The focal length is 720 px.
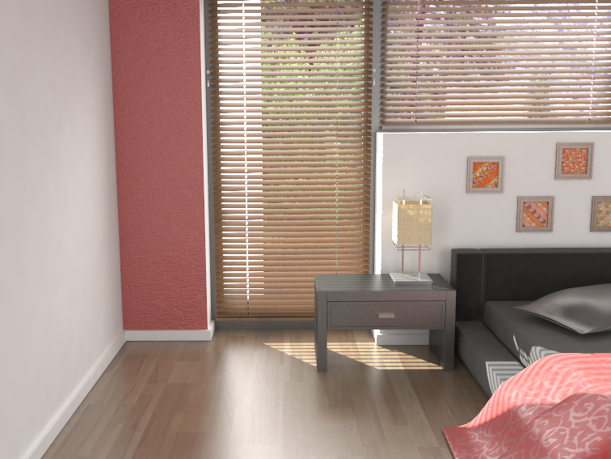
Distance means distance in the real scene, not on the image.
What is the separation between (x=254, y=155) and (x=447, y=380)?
1.71 meters

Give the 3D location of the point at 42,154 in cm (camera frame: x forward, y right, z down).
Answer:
(283, -105, -30)

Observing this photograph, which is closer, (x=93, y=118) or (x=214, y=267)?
(x=93, y=118)

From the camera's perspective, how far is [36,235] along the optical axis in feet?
9.04

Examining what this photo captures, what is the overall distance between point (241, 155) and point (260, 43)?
2.13ft

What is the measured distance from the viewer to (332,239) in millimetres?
4325

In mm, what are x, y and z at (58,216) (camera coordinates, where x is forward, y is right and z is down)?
(3022, -1053, -55)

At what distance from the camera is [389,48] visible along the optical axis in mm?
4146

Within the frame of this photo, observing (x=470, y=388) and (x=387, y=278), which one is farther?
(x=387, y=278)

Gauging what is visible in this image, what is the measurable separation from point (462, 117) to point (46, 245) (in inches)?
100

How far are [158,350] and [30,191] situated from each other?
5.15ft

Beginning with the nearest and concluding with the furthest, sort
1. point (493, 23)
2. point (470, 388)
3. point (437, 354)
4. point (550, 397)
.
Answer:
point (550, 397), point (470, 388), point (437, 354), point (493, 23)

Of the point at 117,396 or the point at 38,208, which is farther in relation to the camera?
the point at 117,396

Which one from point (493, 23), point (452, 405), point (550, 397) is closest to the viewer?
point (550, 397)

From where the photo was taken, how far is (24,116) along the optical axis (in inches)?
104

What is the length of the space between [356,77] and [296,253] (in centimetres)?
110

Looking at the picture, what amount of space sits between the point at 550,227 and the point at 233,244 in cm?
182

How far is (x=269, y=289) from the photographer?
172 inches

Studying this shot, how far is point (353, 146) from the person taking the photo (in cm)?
424

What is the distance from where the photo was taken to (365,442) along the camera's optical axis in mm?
2886

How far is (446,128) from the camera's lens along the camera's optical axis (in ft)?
13.8

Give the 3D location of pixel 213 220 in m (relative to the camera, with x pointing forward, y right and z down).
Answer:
(4.31, -0.55, -0.05)

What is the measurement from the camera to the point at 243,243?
4.30m
